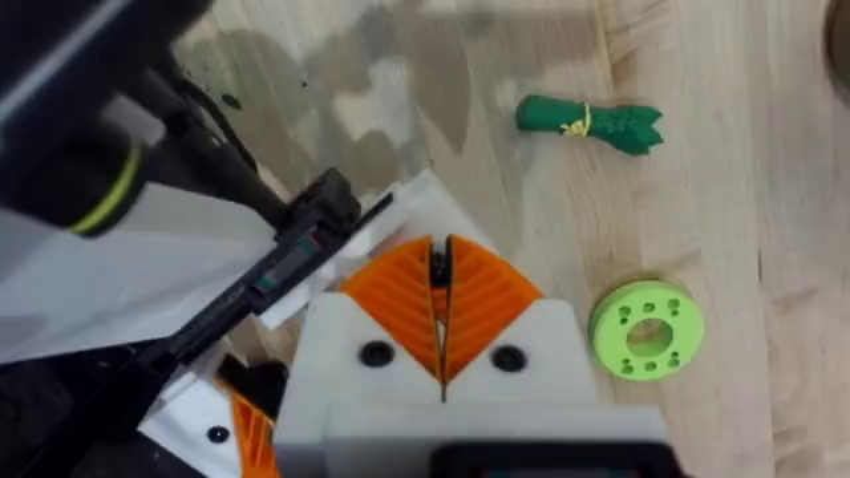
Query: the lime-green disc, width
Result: 0.087 metres
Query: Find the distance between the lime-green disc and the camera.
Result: 0.386 metres
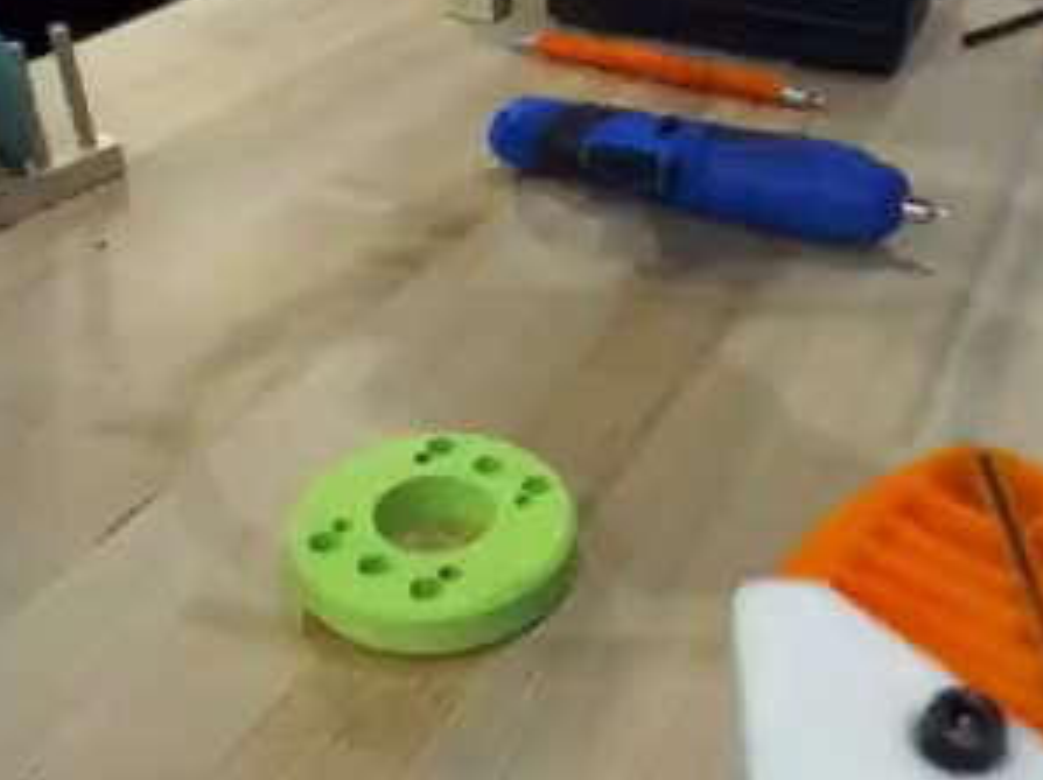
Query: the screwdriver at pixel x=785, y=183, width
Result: 0.042 metres
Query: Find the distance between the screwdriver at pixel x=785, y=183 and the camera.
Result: 0.580 metres
